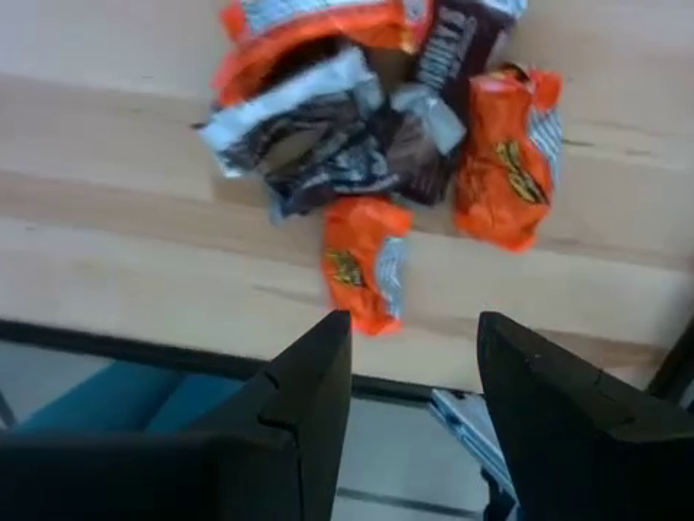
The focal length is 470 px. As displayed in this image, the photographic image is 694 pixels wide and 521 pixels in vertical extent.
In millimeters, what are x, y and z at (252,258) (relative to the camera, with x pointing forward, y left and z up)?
(225, 44, 1)

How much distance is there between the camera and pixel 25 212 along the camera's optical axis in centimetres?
23.1

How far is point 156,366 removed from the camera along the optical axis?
0.285m

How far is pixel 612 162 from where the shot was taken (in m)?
0.170

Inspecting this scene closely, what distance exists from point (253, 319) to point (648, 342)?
0.197 metres

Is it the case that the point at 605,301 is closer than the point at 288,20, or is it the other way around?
the point at 288,20

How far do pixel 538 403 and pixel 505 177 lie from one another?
0.354ft

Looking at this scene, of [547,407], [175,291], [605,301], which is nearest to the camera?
[547,407]

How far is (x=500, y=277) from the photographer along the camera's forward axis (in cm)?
20.8

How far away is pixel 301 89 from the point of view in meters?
0.156

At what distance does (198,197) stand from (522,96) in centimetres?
13.8

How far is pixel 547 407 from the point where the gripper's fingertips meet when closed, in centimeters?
4.0

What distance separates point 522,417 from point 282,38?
0.122 m

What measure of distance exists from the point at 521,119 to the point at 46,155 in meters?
0.195

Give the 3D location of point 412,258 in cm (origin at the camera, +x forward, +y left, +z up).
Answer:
(20.9, -3.0, 0.1)

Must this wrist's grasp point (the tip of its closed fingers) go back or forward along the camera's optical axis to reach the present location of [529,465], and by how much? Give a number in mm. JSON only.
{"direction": "back", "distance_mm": 30}

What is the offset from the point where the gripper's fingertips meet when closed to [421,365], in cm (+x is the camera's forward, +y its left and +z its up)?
(14.1, -2.1, -3.8)

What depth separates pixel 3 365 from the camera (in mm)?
304

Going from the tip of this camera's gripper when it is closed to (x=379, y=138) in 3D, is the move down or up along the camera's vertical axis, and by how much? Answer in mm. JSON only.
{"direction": "up", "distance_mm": 60}

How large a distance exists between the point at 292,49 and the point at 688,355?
8.67 inches

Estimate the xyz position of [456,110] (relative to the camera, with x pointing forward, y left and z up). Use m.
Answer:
(0.155, -0.037, 0.050)

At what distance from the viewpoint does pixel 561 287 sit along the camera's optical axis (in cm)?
20.6

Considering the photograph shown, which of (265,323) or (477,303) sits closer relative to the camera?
(477,303)

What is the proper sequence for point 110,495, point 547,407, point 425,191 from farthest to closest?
point 425,191, point 547,407, point 110,495

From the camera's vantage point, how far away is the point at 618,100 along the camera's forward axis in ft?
0.515

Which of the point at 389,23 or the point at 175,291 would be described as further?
the point at 175,291

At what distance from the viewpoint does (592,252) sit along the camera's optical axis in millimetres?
193
